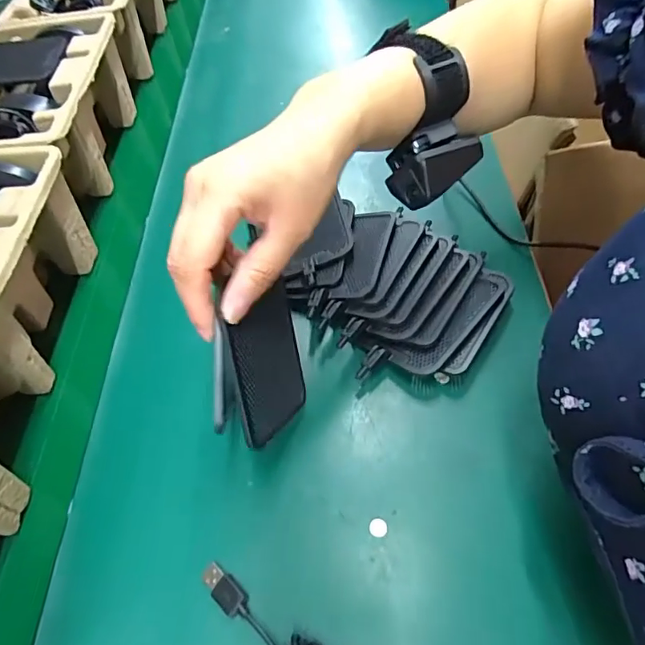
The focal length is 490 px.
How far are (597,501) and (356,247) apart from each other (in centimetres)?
25.9

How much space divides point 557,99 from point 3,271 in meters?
0.39

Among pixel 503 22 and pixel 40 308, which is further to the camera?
pixel 40 308

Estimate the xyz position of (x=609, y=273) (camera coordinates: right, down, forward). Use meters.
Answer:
(0.120, -0.020, 0.213)

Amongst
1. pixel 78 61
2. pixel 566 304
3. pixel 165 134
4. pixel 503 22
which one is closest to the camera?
pixel 566 304

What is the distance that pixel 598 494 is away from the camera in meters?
0.19

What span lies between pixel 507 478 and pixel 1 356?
0.35m

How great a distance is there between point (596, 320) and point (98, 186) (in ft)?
1.56

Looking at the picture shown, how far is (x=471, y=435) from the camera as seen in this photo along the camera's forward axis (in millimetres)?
337

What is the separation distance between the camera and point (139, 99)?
0.64 m

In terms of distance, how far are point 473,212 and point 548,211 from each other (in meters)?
0.06

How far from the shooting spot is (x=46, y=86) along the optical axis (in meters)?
0.45

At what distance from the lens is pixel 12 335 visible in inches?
13.27

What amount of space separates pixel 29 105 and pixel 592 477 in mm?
525

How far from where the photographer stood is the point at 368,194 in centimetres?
47.0

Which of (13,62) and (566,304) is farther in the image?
(13,62)

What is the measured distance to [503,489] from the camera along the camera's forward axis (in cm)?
31.9

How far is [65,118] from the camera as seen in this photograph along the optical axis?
419 millimetres

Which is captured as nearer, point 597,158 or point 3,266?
point 3,266

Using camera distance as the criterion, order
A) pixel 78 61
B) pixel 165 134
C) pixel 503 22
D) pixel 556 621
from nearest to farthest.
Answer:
pixel 556 621, pixel 503 22, pixel 78 61, pixel 165 134

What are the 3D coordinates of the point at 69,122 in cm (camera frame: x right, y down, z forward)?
(-22.1, -17.4, 41.8)

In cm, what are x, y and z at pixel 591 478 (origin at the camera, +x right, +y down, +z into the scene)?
(10.5, 6.1, 19.8)

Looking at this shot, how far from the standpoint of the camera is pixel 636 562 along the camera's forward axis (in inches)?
7.40
